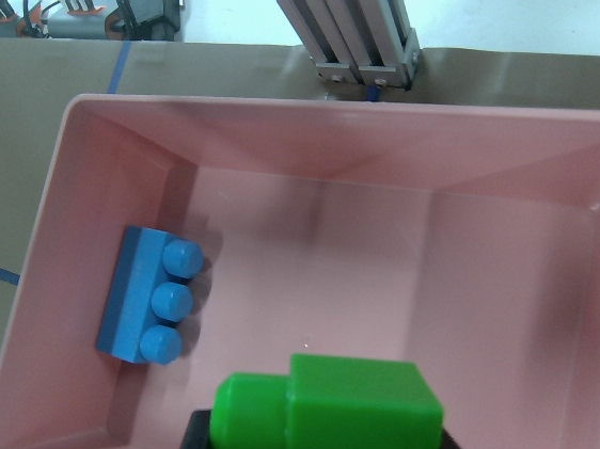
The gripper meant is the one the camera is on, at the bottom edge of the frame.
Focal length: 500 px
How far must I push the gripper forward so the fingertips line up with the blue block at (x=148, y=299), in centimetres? 19.5
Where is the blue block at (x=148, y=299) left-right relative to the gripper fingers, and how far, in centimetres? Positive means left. +10.3
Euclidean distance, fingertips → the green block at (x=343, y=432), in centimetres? 3.8
